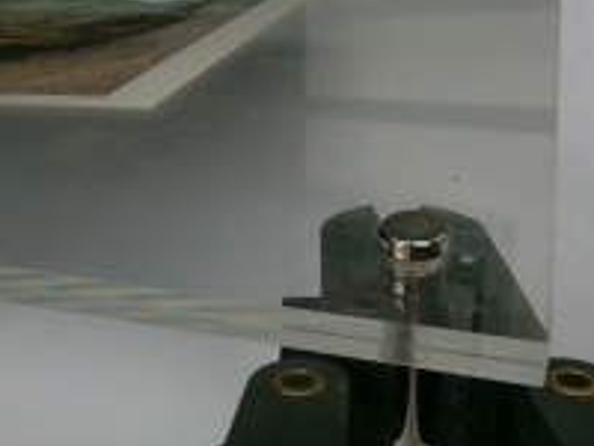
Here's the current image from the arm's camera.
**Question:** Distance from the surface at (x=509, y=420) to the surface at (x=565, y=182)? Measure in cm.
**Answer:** Close to 12.5 cm.

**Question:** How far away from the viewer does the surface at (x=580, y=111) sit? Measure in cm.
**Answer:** 19.8 cm.

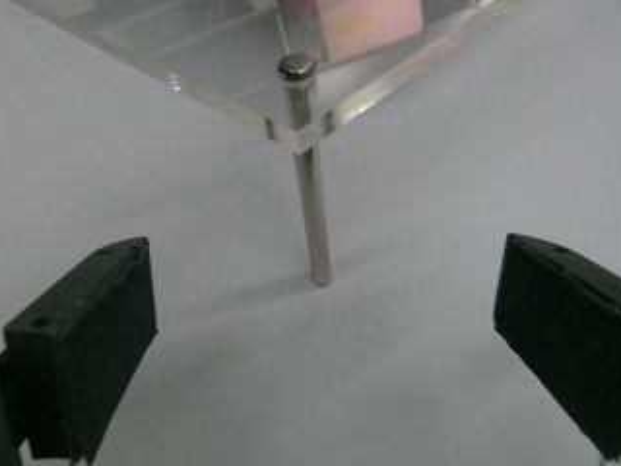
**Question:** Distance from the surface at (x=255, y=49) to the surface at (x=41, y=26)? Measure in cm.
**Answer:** Close to 10.6 cm.

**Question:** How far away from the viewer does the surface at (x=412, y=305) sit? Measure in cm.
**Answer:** 13.5 cm.

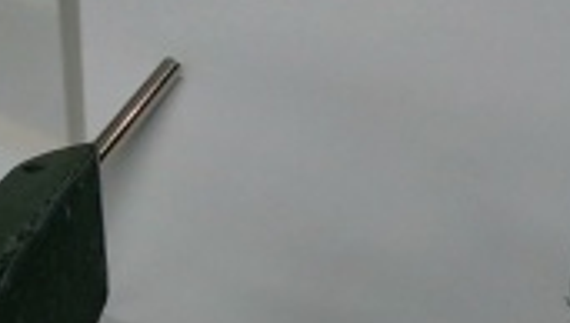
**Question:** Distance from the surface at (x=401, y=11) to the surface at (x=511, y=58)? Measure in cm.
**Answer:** Close to 3.3 cm.

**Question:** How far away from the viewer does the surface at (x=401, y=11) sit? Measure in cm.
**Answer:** 20.2 cm.

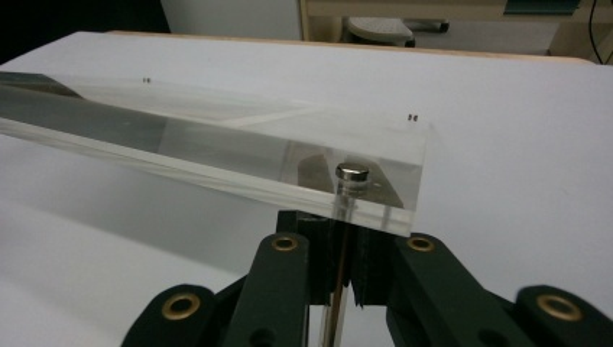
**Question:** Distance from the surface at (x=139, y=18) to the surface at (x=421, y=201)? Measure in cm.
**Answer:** Close to 140.4 cm.

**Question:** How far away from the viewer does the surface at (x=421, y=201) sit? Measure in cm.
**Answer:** 21.3 cm.

